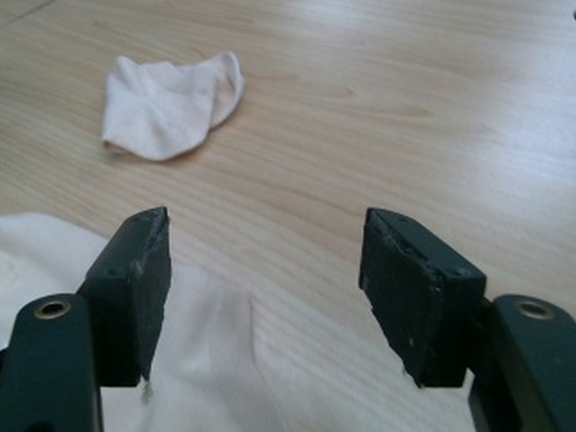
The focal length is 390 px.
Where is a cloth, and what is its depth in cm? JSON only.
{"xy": [170, 101], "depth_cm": 25.5}
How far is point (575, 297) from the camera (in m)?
0.16
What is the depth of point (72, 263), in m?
0.19
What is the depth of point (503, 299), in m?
0.07
